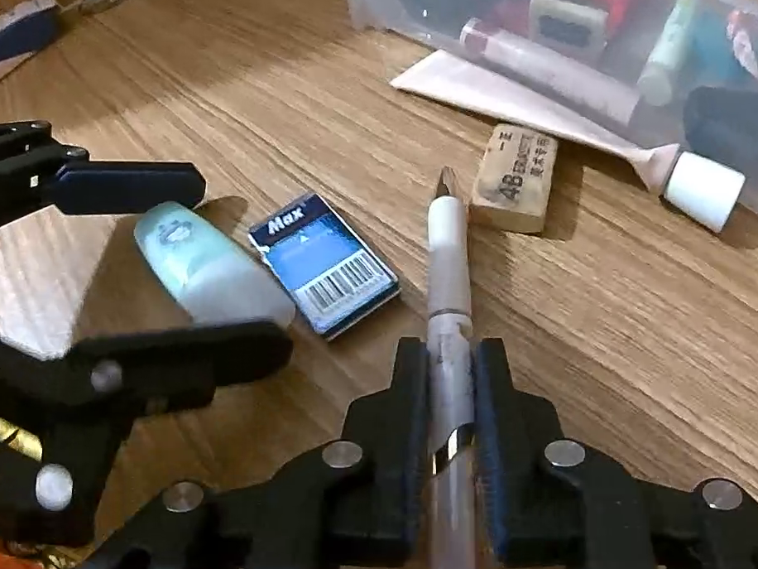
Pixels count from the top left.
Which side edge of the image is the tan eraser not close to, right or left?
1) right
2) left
2
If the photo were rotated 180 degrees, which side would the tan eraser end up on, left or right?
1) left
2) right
1
